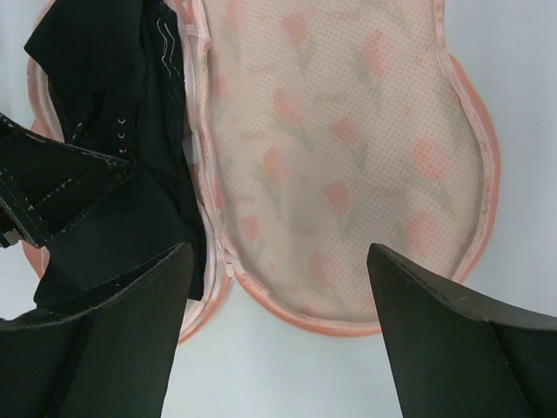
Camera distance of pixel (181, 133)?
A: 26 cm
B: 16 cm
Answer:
A
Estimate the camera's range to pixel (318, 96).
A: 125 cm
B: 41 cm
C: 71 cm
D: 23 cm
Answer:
D
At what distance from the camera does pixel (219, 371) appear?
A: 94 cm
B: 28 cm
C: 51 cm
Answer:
B
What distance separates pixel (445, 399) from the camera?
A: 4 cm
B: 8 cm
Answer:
B
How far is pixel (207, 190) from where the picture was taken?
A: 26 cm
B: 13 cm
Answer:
A
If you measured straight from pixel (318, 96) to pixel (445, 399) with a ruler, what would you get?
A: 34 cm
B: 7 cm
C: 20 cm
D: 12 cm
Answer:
C
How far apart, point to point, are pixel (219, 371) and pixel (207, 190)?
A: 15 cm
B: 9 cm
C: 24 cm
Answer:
A
